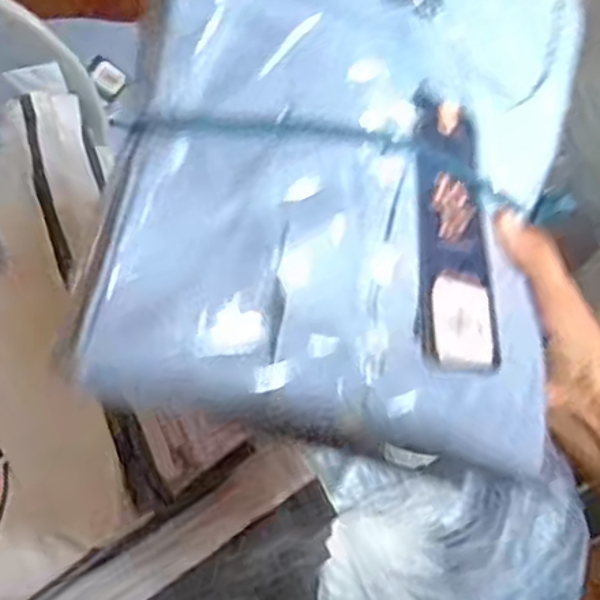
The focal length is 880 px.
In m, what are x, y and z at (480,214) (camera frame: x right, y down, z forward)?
(0.082, -0.039, 0.396)

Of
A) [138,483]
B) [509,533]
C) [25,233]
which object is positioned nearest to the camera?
[138,483]

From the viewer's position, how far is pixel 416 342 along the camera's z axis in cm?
35.5

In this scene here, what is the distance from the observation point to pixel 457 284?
0.373 metres

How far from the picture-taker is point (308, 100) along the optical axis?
37.3 cm

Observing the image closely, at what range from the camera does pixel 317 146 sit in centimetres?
36.8

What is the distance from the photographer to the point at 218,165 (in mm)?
365

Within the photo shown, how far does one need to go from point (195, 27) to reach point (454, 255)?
15.0cm

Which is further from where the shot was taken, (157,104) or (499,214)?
(499,214)

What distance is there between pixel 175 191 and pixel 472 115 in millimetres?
146

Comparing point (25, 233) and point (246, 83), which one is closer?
point (246, 83)

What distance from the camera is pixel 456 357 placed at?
1.194 ft

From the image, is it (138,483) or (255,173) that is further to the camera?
(138,483)

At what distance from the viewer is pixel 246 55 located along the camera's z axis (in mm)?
375

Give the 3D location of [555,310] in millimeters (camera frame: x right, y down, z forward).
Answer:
(123, 5, 423)

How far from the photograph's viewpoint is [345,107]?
37.4 cm

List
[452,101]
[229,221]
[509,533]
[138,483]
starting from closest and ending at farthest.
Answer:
1. [229,221]
2. [452,101]
3. [138,483]
4. [509,533]

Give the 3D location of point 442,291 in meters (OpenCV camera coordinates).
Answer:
(0.059, -0.004, 0.367)

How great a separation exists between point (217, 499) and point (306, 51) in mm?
404

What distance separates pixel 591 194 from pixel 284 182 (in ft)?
2.366

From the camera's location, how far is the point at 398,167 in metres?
0.367

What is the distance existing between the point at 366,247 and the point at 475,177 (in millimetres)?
77

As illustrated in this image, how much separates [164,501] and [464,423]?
25.9cm
